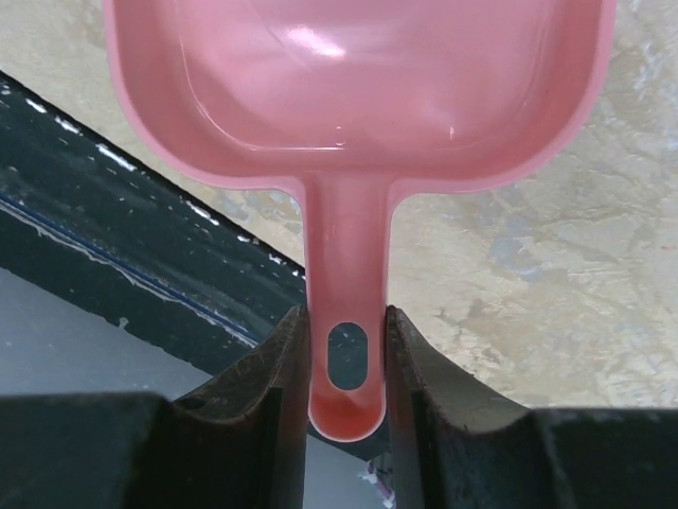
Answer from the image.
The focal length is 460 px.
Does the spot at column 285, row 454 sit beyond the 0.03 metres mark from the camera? yes
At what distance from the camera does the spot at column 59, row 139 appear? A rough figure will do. about 0.21 metres
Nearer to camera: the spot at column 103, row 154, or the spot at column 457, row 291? the spot at column 103, row 154
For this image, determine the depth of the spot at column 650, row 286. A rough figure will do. about 0.23 metres
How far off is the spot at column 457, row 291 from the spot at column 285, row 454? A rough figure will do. about 0.19 metres
